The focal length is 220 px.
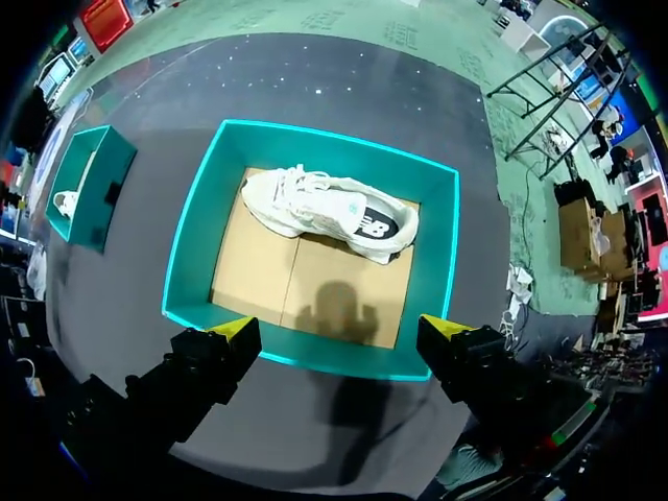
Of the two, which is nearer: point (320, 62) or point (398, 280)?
point (398, 280)

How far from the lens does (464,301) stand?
398mm

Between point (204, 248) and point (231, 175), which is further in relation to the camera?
point (231, 175)

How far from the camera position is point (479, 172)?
1.339 metres

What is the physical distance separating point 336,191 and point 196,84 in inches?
42.51

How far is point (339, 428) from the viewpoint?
32.8 cm

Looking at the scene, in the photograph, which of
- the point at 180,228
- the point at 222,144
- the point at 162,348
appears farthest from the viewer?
the point at 162,348

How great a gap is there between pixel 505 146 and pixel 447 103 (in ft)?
2.266

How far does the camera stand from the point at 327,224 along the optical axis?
0.934ft

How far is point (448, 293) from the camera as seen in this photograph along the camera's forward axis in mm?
255

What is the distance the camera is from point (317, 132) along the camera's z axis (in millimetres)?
280

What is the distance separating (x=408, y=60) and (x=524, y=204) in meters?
1.633

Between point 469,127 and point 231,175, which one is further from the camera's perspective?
point 469,127

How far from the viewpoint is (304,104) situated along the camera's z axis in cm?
105.1

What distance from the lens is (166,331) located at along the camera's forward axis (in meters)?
0.331

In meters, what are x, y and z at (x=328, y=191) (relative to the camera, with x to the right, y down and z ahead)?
(-0.016, -0.072, 0.323)

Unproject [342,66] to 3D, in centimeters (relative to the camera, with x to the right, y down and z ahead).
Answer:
(2.6, -110.2, 108.8)

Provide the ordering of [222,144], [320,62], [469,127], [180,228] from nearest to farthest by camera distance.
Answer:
[180,228] < [222,144] < [320,62] < [469,127]

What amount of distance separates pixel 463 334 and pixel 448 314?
14.71 inches

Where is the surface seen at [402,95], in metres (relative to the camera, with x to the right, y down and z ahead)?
(0.446, -1.015, 1.270)

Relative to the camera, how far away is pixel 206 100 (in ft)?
2.418

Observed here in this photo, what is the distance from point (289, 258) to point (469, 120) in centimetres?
187.6

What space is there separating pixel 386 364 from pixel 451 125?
1722 mm
